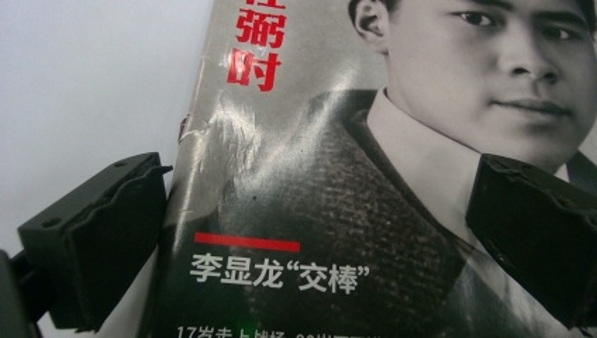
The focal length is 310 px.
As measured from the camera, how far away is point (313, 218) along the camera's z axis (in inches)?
3.42

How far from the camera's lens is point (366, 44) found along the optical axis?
10.9 centimetres

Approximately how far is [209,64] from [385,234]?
2.98 inches

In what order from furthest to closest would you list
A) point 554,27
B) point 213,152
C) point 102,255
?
point 554,27 → point 213,152 → point 102,255

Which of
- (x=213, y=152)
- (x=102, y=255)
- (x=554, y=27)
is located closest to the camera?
(x=102, y=255)

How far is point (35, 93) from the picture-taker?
108 millimetres

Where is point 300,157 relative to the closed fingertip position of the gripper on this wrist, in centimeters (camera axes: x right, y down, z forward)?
(-0.9, -0.6, -1.9)

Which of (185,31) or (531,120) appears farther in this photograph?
(185,31)

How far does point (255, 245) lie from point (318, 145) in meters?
0.035

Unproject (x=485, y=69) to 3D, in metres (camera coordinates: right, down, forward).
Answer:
(0.064, -0.034, 0.105)

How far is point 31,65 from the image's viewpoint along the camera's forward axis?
0.367 feet

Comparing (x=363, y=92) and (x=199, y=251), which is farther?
(x=363, y=92)

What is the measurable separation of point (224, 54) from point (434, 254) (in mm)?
89

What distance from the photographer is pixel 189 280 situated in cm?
7.8

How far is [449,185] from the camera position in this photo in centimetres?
9.4

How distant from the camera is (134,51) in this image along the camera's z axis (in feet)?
0.383

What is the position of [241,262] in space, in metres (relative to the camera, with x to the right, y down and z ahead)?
(-0.015, 0.025, 0.081)

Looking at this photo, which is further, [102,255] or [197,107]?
[197,107]

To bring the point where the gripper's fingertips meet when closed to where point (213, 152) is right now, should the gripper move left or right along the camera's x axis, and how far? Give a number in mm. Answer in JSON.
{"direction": "left", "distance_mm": 35}

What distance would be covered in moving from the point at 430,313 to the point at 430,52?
3.33 inches

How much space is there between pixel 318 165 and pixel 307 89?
1.03 inches

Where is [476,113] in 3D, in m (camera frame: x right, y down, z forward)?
(0.059, -0.019, 0.101)

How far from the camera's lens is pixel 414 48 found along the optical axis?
108 mm

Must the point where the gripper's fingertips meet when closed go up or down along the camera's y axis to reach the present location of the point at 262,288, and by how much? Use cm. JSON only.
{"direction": "down", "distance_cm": 2.9}

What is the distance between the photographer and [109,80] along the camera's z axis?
111mm

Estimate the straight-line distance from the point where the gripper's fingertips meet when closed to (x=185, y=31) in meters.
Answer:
0.080

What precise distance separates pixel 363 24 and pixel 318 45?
21 millimetres
